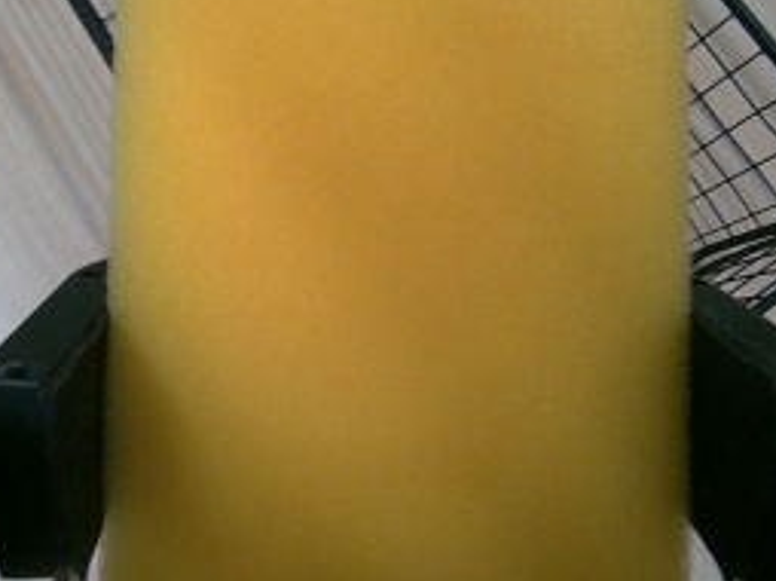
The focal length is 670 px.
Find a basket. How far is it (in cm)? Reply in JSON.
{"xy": [768, 139], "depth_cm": 25.2}
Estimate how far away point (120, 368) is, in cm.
7.5
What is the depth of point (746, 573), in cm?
6.6
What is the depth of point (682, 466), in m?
0.074
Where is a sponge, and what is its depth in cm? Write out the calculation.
Location: (401, 230)
Endpoints: (114, 244), (685, 244)
Apparent size = 685 − 114 = 571 px
Physical size ≈ 6.4 cm
Depth = focal length × physical size / apparent size = 670 × 6.4 / 571 = 7.5 cm
